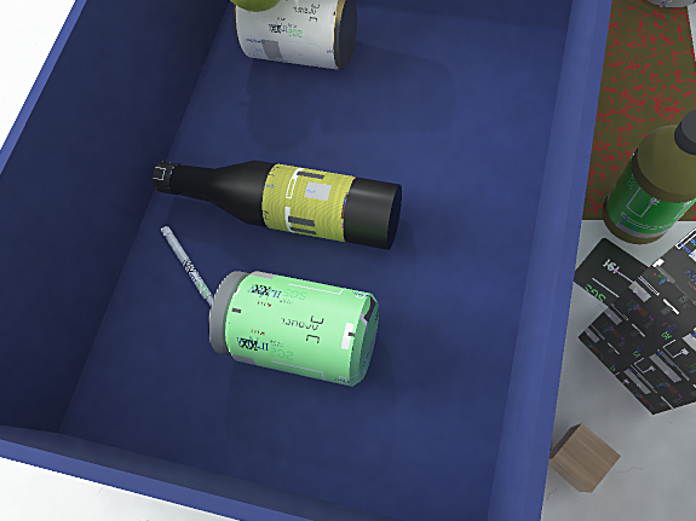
The spot at (208, 457) appears at a camera distance of 48 cm.
In this image, the spot at (197, 405) is behind the jar seen at (294, 325) by roughly 7 cm.
Of the two, the spot at (512, 63) and the spot at (528, 329), the one nearest the camera is the spot at (528, 329).
Measured in 3D, the distance from the cube seen at (582, 458) to the jar seen at (294, 325) is 24 cm.
In this image, the depth of the cube seen at (582, 458) is roughly 40 cm.
The spot at (268, 224) and the spot at (528, 329) are 25 cm apart.
The camera's distance to the spot at (495, 284) comes out to 50 cm.
Measured point to point, the spot at (495, 284) and the spot at (197, 405) are 29 cm apart.
